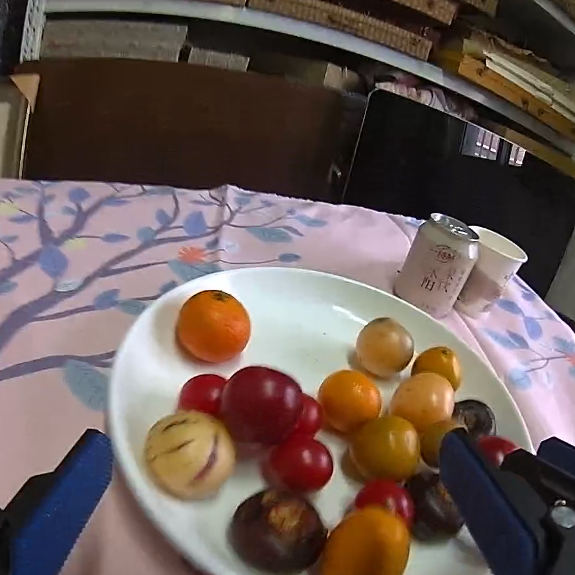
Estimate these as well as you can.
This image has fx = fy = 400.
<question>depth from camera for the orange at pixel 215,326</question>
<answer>23.2 cm</answer>
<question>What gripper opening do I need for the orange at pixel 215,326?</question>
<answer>4.5 cm</answer>
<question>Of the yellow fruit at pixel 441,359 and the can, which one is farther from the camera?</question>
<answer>the can</answer>
